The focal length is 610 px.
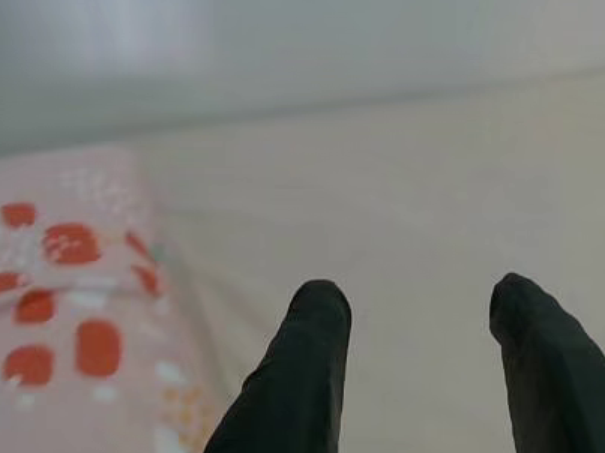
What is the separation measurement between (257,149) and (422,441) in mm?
460

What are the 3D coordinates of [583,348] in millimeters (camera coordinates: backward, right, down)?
(-75, 36, 16)

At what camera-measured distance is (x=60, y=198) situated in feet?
1.40

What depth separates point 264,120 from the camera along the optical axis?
82.7cm

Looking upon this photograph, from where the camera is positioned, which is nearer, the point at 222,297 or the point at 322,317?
the point at 322,317

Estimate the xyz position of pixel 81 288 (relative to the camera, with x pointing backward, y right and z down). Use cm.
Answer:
(-35.6, -12.0, 3.4)

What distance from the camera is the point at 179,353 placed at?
0.36 metres

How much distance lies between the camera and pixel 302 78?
82.7cm

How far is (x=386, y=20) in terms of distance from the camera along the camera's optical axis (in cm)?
81.2

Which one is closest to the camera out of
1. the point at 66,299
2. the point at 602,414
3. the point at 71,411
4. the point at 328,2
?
the point at 602,414

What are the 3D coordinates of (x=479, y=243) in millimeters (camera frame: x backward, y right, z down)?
(-573, 169, 17)

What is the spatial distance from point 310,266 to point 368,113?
1.125 ft

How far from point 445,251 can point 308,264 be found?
0.417 ft

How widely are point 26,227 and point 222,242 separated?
22.0 centimetres

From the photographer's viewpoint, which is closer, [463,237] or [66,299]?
[66,299]

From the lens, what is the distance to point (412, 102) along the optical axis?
84.8 cm

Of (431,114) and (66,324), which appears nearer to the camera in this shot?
(66,324)

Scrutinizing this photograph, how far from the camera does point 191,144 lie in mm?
782

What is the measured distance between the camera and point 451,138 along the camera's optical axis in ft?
2.51

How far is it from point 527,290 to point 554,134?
73.8 centimetres

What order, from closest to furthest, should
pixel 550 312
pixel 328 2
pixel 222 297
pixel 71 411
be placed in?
pixel 550 312
pixel 71 411
pixel 222 297
pixel 328 2

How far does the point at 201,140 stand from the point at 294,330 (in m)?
0.73

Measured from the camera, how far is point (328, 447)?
7.0cm
